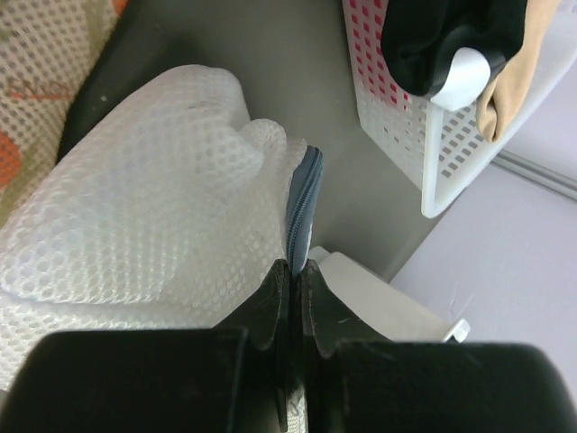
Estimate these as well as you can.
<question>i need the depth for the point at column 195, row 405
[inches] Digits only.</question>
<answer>1.2</answer>
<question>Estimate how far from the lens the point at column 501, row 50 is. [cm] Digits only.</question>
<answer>13.7</answer>
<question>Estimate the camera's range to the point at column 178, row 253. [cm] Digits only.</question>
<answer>16.1</answer>
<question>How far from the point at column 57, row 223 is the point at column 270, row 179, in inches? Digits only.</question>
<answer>3.5</answer>
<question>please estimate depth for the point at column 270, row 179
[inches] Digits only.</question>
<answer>6.5</answer>
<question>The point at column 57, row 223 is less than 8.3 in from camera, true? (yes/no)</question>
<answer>Yes.</answer>
